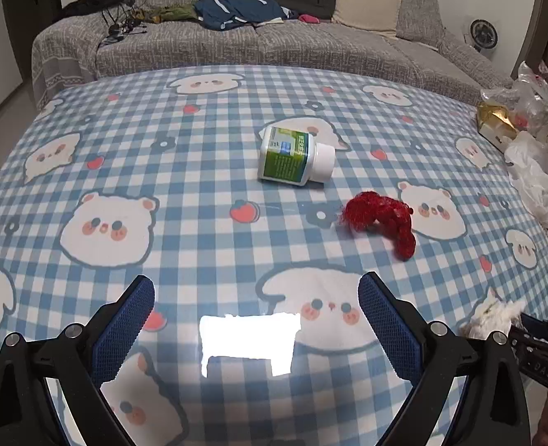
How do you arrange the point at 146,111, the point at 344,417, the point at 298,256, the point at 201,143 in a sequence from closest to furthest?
the point at 344,417
the point at 298,256
the point at 201,143
the point at 146,111

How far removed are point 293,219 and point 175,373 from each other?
0.158 meters

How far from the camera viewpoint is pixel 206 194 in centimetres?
22.9

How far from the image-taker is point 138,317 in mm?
92

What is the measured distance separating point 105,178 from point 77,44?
32.64 inches

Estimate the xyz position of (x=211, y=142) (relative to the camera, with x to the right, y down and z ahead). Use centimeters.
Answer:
(-7.0, -9.1, 27.0)

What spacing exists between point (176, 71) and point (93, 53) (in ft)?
2.014

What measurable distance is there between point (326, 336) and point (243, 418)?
0.084 metres

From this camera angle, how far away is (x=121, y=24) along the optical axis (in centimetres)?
71.1

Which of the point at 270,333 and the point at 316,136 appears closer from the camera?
the point at 270,333

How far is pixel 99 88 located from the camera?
1.103ft

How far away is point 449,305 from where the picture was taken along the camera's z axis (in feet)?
0.626

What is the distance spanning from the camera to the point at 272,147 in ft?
0.699

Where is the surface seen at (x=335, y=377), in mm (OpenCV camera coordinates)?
(46, 110, 154)

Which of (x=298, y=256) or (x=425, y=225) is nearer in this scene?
(x=298, y=256)

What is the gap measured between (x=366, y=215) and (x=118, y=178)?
24.7cm

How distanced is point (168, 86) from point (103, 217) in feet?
0.852

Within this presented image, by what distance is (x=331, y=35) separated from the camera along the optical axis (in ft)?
2.581

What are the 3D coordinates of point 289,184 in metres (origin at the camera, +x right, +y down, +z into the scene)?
(0.015, -0.038, 0.248)

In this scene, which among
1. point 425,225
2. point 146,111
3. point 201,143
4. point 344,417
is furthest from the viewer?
point 146,111

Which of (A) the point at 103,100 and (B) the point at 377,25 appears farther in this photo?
(B) the point at 377,25

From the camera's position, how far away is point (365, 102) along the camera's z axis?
37.3 centimetres

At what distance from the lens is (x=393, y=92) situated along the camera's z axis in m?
0.422
